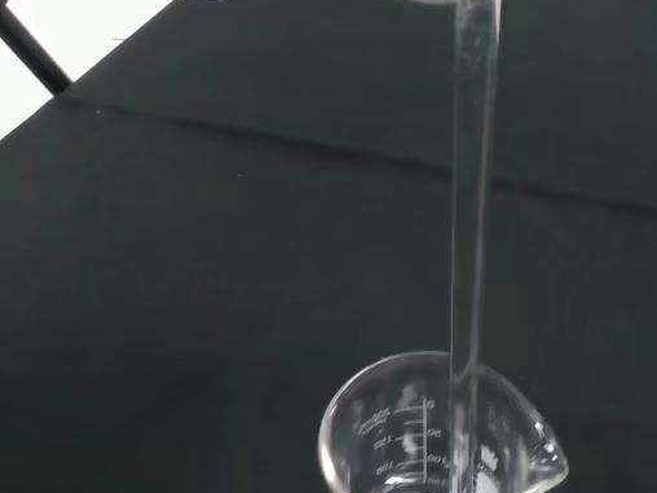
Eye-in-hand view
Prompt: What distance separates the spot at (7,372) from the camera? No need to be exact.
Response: 16 inches

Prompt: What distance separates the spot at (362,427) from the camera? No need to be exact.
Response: 10 inches

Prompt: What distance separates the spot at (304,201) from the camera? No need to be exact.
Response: 19 inches

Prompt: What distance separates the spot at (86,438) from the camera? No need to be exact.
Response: 14 inches

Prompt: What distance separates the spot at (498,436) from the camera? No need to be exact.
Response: 10 inches

